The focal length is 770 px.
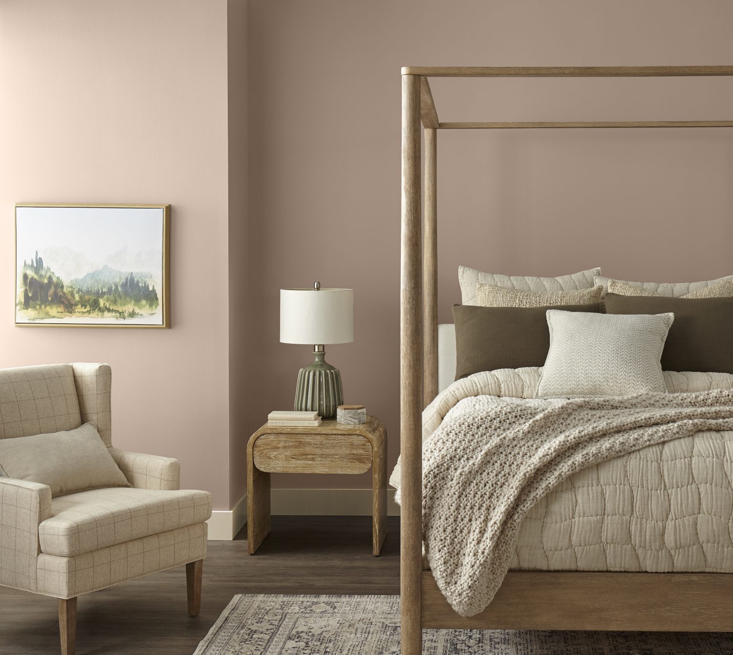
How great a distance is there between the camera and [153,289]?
148 inches

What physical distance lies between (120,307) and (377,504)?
157 centimetres

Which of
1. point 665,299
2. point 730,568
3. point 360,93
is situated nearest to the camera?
point 730,568

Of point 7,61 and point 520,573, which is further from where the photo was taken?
point 7,61

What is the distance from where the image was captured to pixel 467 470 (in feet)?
7.07

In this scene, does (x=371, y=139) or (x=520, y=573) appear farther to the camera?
(x=371, y=139)

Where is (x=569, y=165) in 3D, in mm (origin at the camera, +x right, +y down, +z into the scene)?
(1081, -862, 4082)

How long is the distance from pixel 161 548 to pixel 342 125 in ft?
7.94

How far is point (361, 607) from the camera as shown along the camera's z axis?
288 centimetres

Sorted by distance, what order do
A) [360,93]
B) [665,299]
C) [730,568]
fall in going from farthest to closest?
[360,93]
[665,299]
[730,568]

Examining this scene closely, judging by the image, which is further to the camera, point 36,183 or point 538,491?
point 36,183

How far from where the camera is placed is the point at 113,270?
375 centimetres

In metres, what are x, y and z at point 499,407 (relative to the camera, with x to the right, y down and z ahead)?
(0.40, 0.24, 2.31)

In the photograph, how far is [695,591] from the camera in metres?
2.07

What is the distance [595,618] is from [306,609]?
117 cm

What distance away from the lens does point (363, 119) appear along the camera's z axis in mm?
4125

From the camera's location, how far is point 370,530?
12.8ft

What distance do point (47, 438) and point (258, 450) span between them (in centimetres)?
95

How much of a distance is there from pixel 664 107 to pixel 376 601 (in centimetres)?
290

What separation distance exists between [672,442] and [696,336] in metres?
1.31

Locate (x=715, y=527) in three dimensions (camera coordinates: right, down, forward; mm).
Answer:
(937, 538, 2061)

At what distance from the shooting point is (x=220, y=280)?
12.3ft

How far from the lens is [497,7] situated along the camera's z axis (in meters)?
4.07
